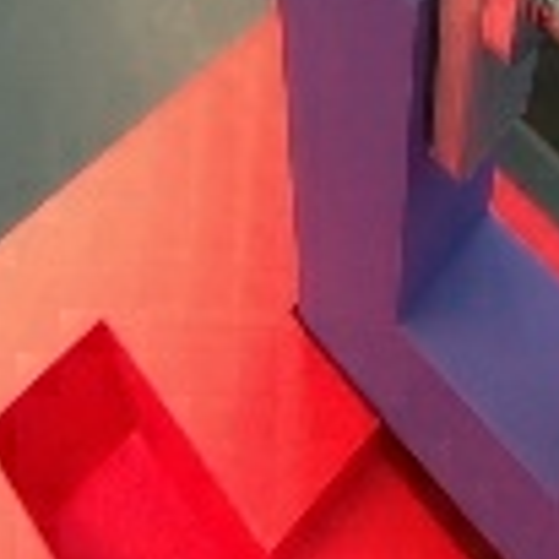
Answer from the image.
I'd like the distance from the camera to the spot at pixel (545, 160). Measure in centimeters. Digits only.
29.1
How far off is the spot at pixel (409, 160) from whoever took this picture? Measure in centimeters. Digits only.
14.3
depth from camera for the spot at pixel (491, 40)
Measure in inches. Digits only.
4.7
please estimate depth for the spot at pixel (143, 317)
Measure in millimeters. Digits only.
210
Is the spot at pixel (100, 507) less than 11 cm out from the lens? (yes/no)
No
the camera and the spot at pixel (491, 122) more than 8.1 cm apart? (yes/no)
Yes
